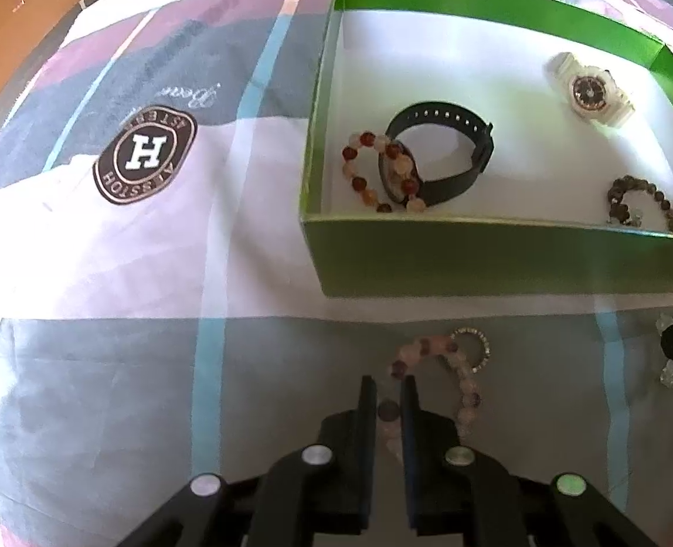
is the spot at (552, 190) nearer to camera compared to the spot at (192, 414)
No
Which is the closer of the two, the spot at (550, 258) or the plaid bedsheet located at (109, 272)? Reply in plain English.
The nearer to the camera, of the spot at (550, 258) and the plaid bedsheet located at (109, 272), is the spot at (550, 258).
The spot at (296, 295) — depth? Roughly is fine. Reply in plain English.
From the viewpoint of this photo, the spot at (296, 295) is 0.17 metres away.
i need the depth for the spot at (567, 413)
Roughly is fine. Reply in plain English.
The distance from the camera to the spot at (567, 413) is 0.14 metres.
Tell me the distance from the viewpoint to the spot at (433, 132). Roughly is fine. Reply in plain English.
The scene depth at the spot at (433, 132) is 0.20 metres.
